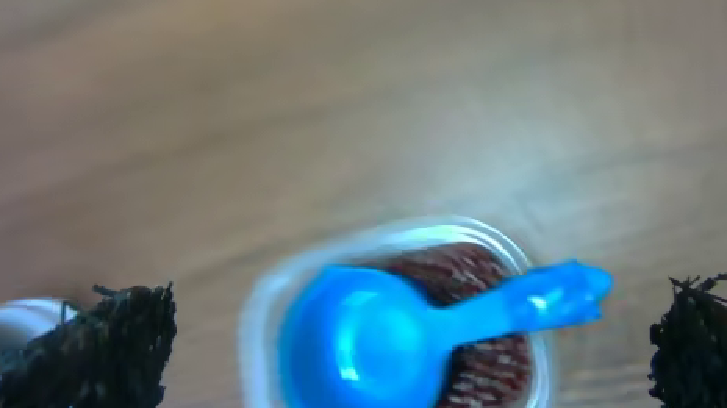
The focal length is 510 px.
Is it an upward or downward move in the gripper's image to point at the small blue plastic scoop? down
Say whether the arm needs to shift left or right to align with the small blue plastic scoop. left
Would the small blue plastic scoop remain out ahead of the end effector after it moves 2 inches forward? yes
